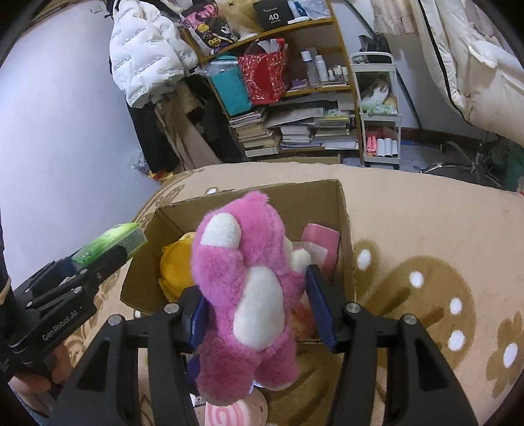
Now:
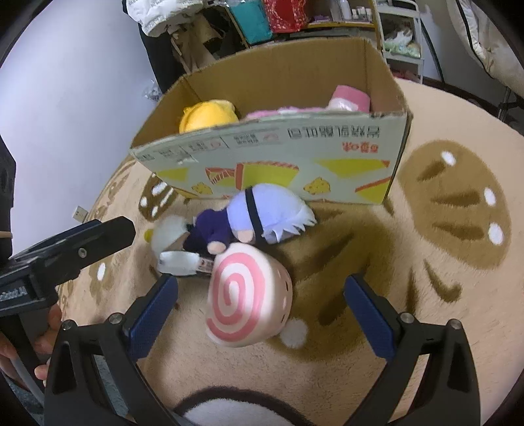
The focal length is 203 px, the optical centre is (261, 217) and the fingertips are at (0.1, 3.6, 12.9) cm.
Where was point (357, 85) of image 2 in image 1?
[327, 222]
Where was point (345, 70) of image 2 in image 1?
[315, 208]
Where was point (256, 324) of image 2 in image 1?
out of view
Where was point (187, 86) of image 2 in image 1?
[164, 216]
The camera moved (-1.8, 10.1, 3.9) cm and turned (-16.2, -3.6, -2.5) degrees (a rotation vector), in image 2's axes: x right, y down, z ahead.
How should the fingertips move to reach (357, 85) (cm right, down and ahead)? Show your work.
Match in image 1: (327, 222)
Lens distortion: too large to triangulate
Estimated depth ~ 18.4 cm
Right of the camera ~ 11.5 cm
Down from the camera ~ -15.7 cm
Offset = (right, down, depth) - fingertips = (11.5, -15.7, 18.4) - (0.1, 3.6, 12.9) = (11.4, -19.3, 5.5) cm
Is that point where the fingertips would close? no
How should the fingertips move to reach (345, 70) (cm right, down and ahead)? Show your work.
Match in image 1: (315, 208)
Lens distortion: too large to triangulate
Estimated depth ~ 17.1 cm
Right of the camera ~ 9.6 cm
Down from the camera ~ -16.7 cm
Offset = (right, down, depth) - fingertips = (9.6, -16.7, 17.1) - (0.1, 3.6, 12.9) = (9.5, -20.3, 4.2) cm
Is that point where the fingertips would close? no
